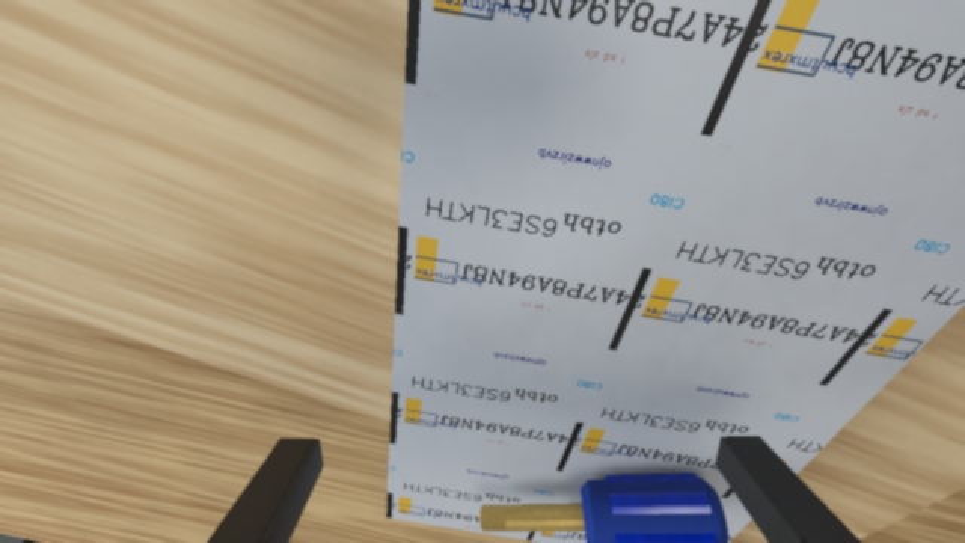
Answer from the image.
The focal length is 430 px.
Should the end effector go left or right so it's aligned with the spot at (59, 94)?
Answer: left
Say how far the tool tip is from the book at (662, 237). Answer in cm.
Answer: 6.7 centimetres
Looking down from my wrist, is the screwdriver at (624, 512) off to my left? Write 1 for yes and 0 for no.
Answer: 0
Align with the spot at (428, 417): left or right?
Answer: left
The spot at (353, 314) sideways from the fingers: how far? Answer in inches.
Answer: left by 2.2 inches
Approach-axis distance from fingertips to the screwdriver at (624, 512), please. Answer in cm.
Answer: 2.1 centimetres
